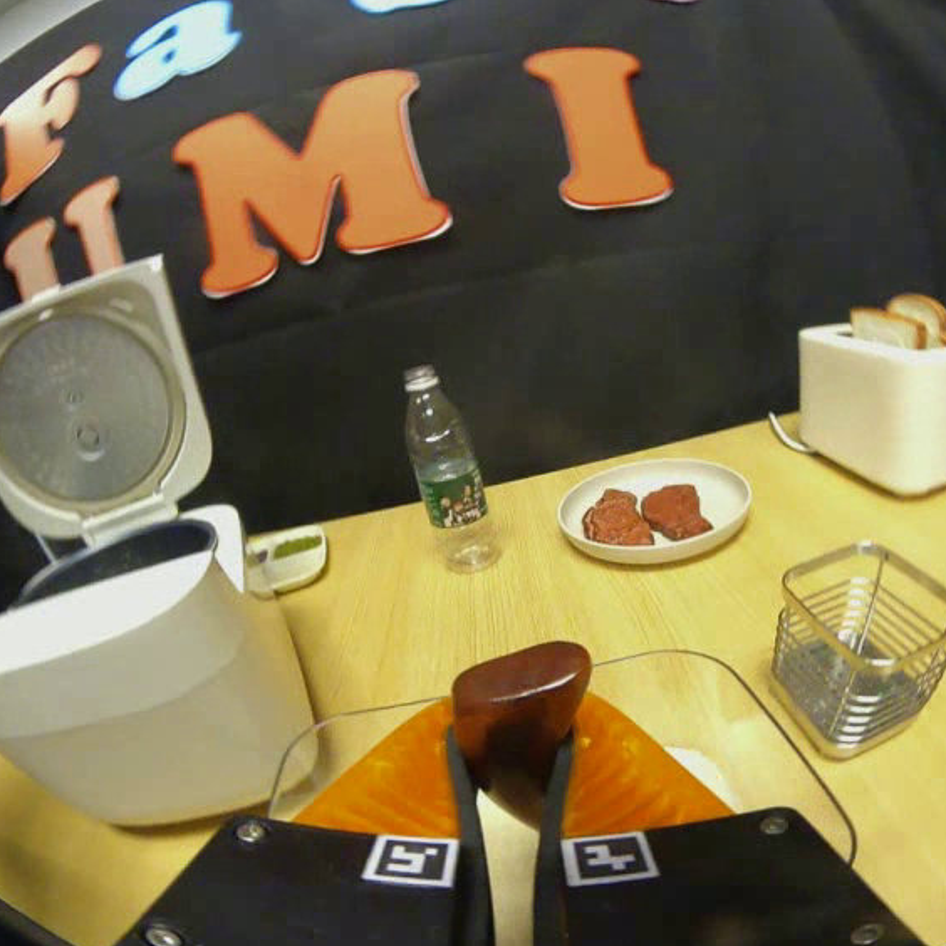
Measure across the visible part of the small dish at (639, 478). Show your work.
Real size ≈ 20.6 cm
Edge pixels: (557, 518), (750, 506)
Apparent size = √((750 − 557)² + (518 − 506)²) = 193 px
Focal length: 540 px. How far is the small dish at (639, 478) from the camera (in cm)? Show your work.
Distance from the camera = focal length × real size / apparent size = 540 × 20.6 / 193 = 57.6 cm
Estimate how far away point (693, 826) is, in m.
0.061
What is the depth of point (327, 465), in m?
0.771
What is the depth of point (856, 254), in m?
0.652
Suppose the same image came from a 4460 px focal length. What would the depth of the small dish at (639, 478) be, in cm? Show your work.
Distance from the camera = focal length × real size / apparent size = 4460 × 20.6 / 193 = 476.0 cm
